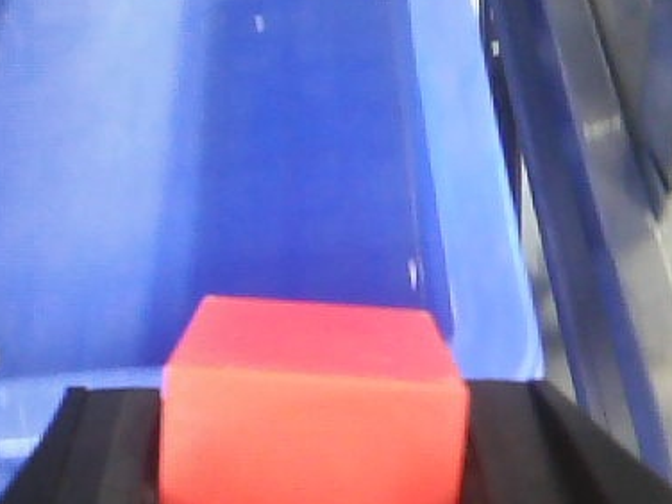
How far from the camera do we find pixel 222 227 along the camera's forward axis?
1.383ft

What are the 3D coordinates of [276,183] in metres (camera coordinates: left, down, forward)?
(0.029, -0.034, 0.432)

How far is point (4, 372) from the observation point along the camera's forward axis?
0.392 meters

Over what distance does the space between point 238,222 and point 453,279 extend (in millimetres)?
238

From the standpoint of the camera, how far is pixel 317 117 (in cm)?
45.3

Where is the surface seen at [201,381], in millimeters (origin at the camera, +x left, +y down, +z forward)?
(14, 14, 93)

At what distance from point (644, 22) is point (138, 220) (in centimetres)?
27.2

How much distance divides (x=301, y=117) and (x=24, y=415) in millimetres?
288

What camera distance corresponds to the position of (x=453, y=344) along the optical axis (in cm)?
18.8

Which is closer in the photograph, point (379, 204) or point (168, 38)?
point (379, 204)

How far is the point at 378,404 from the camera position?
94 mm

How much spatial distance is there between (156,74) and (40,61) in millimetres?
74

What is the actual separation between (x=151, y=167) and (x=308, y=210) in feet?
0.292

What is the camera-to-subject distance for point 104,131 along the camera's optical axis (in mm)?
466

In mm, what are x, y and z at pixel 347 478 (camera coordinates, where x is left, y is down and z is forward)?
(-1, 24, 96)

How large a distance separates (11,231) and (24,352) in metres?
0.072

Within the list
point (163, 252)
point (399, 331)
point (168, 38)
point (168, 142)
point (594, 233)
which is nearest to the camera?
point (399, 331)

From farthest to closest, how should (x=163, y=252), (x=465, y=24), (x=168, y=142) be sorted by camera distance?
1. (x=168, y=142)
2. (x=163, y=252)
3. (x=465, y=24)

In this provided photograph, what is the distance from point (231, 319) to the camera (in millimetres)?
116

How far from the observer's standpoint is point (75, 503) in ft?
0.280

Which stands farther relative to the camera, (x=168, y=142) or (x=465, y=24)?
(x=168, y=142)

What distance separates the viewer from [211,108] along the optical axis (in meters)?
0.466
